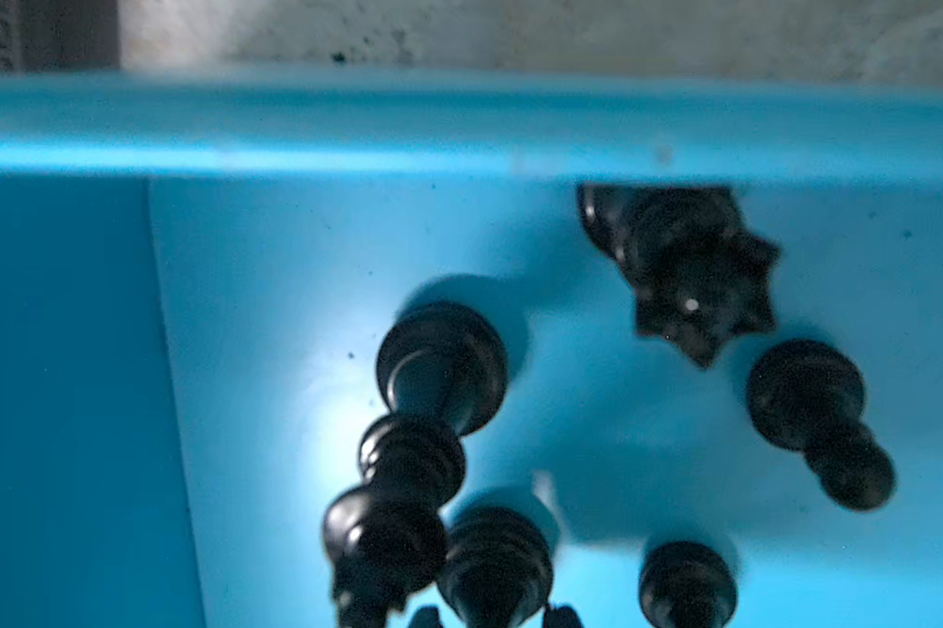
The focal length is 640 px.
Which side edge of the image, left or right, would the black pawn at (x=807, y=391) reach first if pushed sideways along the shortest route out?
right
If each half of the frame held a separate inventory, which half's inventory, left or right, would be missing the black pawn?
left
